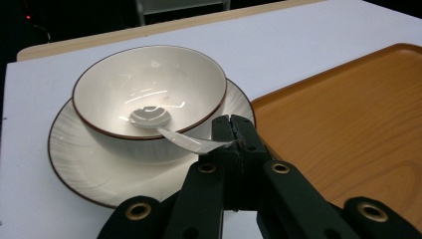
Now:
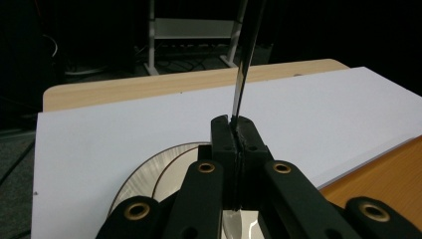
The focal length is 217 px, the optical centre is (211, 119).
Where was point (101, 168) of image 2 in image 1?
[63, 98]
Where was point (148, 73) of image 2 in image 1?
hidden
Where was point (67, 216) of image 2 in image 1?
[31, 132]
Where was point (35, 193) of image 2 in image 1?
[4, 118]
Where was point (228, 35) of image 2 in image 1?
[220, 1]
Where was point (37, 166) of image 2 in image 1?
[6, 100]
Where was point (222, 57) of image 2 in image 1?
hidden
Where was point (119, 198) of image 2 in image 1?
[68, 105]
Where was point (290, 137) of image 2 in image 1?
[253, 61]
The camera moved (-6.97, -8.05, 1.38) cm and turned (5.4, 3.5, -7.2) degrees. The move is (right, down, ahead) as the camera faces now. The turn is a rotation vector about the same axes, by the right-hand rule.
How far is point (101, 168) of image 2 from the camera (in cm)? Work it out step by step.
Match in image 1: (63, 98)
Lens distortion: small
Without the rotation = (63, 98) rotated by (-5.4, -3.5, 7.2) degrees = (47, 98)
Parallax in y = 98 - 168 = -70 px
Pixels from centre = 98 - 119 = -21 px
Depth = (focal length * move down - pixels from centre * move ahead) / parallax = (217 * (-8.05) - (-21) * 1.38) / (-70) = (-1746.85 - (-28.98)) / (-70) = -1717.87 / (-70) = 24.5 cm
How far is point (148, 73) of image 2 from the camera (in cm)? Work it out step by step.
Match in image 1: hidden, so can't triangulate
Estimated depth ~ 166.6 cm
